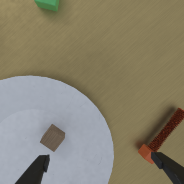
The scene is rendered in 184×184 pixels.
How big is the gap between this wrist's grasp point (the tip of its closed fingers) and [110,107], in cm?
13.7

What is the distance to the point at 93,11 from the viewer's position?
246mm

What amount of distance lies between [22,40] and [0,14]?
0.137ft

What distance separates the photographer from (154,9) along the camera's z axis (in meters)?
0.253

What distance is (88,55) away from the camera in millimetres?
254

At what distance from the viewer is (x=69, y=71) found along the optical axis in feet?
0.837

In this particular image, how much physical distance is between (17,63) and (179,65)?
223 mm

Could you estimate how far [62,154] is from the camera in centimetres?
26.8

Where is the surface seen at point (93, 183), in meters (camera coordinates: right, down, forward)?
(0.002, 0.129, 0.267)

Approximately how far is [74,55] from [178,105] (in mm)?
166

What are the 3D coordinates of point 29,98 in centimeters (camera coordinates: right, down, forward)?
(-8.3, 0.8, 24.6)

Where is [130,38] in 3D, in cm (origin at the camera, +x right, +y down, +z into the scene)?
(5.2, -7.3, 25.6)

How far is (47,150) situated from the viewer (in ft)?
0.869

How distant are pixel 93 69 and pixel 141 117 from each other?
98mm

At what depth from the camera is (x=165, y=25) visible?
0.258m

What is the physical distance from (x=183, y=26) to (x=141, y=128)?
0.152 meters

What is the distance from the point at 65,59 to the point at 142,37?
109mm

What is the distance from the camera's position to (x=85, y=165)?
0.882 ft

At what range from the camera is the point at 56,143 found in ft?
0.790
